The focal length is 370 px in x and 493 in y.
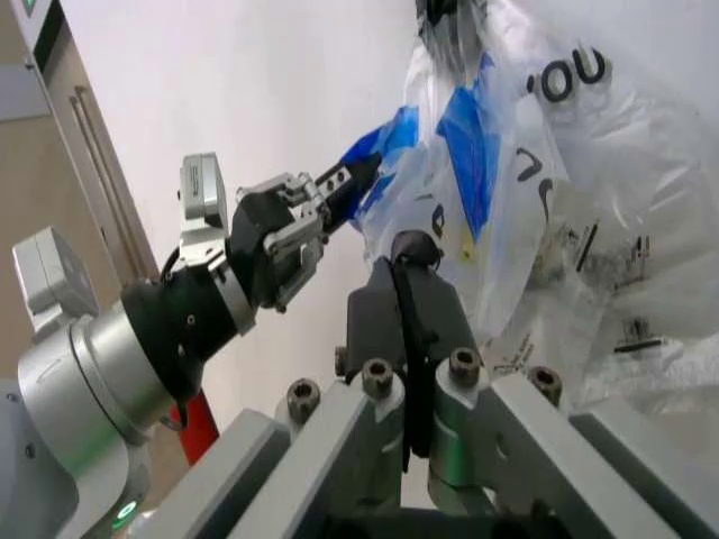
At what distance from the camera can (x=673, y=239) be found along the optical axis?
1.066 feet

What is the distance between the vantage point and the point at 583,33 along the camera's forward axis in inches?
14.18

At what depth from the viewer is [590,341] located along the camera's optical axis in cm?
37.3

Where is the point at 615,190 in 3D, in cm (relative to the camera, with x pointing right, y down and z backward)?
(24.3, -5.6, -33.9)

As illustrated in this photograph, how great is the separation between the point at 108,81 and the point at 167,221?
0.259 m

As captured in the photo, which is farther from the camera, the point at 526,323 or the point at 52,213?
the point at 52,213

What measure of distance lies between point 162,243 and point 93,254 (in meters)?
1.354

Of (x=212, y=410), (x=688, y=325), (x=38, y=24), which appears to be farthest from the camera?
(x=38, y=24)

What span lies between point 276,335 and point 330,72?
38.3 cm

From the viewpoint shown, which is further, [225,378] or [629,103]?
[225,378]

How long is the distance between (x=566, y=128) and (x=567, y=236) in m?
0.079

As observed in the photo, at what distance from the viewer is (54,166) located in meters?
1.769

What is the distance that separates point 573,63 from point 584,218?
11.2 cm

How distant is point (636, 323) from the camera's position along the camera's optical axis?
35.1cm

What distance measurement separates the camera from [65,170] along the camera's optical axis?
5.913ft

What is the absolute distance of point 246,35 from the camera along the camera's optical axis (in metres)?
0.574

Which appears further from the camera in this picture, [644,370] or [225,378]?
[225,378]

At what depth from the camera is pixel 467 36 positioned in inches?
15.06

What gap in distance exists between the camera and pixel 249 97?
0.601 metres

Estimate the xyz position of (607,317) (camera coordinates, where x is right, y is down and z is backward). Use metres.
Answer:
(0.251, 0.036, -0.362)

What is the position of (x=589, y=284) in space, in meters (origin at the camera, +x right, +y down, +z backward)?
(0.234, 0.011, -0.365)

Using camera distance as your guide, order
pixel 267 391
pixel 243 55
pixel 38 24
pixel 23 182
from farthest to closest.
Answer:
pixel 38 24, pixel 23 182, pixel 267 391, pixel 243 55

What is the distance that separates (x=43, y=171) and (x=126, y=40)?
1458mm
